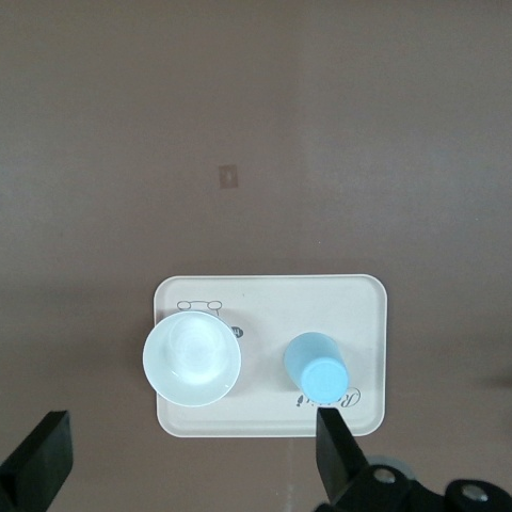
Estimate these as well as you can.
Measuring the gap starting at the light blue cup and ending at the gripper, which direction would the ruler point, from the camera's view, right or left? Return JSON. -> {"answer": "left"}
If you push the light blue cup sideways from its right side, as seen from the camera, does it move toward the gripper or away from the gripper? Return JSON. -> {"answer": "toward the gripper"}
